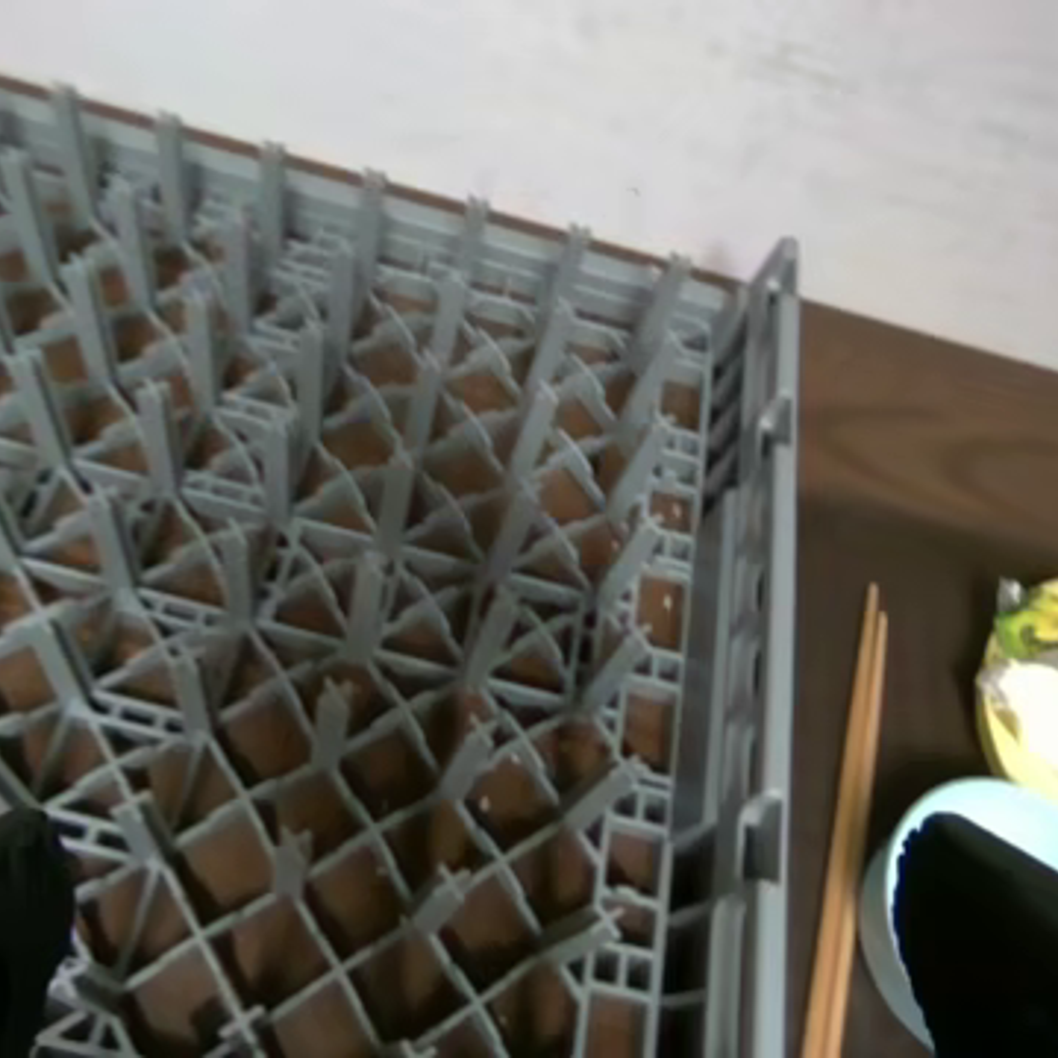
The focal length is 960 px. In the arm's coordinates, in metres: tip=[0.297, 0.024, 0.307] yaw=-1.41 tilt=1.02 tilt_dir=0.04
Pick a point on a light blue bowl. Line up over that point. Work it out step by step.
Light blue bowl: pixel (1003, 806)
Where the gripper would land: (311, 1050)
Gap right in the image ≈ 0.285 m
Gap up in the image ≈ 0.095 m
Image right, in the arm's axes = (cos(yaw), sin(yaw)) = (cos(-1.41), sin(-1.41)) = (0.160, -0.987)
Image up, in the arm's axes = (-sin(yaw), cos(yaw)) = (0.987, 0.160)
Move = gap right * image right + gap up * image up = 0.285 * (0.160, -0.987) + 0.095 * (0.987, 0.160) = (0.139, -0.266) m
Goal = tip + move = (0.297, 0.024) + (0.139, -0.266) = (0.436, -0.242) m
Distance to move = sqrt(0.139^2 + (-0.266)^2) = 0.300 m
Lined up already (within 0.02 m)? 0.300 >= 0.02, so no
